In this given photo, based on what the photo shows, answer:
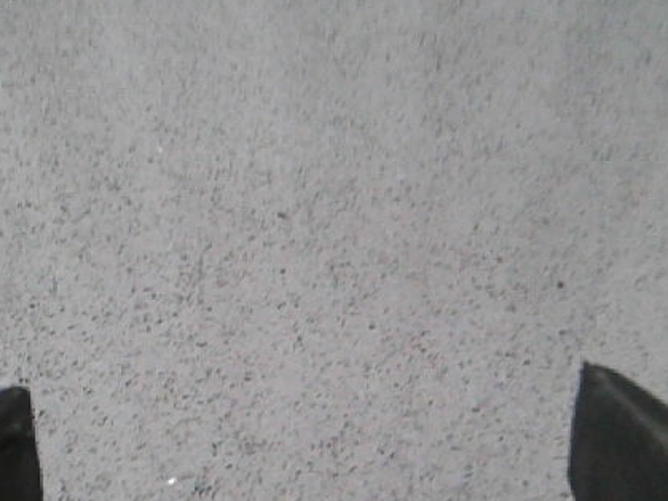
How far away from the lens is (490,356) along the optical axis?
31.9 cm

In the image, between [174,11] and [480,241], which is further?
[174,11]

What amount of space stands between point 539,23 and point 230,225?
23.9 centimetres

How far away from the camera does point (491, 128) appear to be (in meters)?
0.41

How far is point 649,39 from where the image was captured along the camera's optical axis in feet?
1.52

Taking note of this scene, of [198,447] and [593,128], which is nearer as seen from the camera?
[198,447]

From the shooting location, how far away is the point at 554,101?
16.79 inches

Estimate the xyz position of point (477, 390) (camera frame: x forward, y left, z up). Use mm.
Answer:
(309, -55, -53)

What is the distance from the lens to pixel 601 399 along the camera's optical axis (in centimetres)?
10.6

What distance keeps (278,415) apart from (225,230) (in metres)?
0.10

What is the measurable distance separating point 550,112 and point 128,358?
25.2 cm

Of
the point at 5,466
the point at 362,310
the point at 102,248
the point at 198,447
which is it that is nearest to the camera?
the point at 5,466

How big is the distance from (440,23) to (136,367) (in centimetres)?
28.6

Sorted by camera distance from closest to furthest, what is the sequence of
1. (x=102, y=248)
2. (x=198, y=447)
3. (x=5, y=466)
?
(x=5, y=466) < (x=198, y=447) < (x=102, y=248)

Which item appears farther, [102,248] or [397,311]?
[102,248]

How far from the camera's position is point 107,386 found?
0.31 meters

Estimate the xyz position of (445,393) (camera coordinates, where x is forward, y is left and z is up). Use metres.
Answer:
(0.308, -0.043, -0.055)

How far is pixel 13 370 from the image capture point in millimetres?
312

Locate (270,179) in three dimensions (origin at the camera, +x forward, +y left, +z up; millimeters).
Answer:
(385, 31, 35)

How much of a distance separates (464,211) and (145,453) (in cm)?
18.0

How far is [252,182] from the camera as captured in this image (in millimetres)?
384

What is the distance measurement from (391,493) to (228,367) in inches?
3.14

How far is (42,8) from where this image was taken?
488 mm
